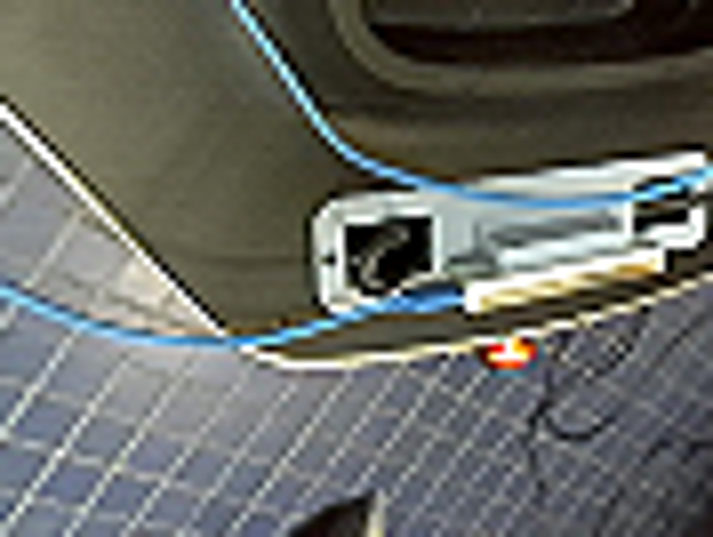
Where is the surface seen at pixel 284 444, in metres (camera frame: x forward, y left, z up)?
(0.788, 0.073, -0.187)

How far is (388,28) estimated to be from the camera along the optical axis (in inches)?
12.59

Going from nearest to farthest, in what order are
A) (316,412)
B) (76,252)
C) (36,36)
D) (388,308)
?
(36,36) → (388,308) → (76,252) → (316,412)

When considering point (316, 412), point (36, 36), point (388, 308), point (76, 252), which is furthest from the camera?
point (316, 412)

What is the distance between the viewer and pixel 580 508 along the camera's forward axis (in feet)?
3.37

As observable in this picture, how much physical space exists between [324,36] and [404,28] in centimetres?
6.4

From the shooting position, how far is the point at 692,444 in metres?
1.06

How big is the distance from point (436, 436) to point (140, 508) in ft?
1.08

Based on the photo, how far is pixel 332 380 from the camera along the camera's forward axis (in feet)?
2.54

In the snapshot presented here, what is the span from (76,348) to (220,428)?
16.6 centimetres

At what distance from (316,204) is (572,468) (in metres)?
0.81

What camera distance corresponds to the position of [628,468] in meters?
1.02

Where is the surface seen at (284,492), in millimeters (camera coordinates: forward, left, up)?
(815, 76, -247)

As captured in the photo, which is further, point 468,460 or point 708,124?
point 468,460

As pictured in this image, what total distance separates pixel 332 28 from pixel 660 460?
0.99 meters

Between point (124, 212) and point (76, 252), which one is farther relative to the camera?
point (76, 252)

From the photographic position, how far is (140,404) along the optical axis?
0.71m

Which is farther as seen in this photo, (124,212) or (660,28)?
(660,28)

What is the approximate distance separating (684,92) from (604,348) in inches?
24.01

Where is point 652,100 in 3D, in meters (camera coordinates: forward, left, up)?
(0.339, -0.148, 0.084)

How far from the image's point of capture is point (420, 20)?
0.33 meters

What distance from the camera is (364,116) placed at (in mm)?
292

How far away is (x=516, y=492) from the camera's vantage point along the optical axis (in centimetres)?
95.9
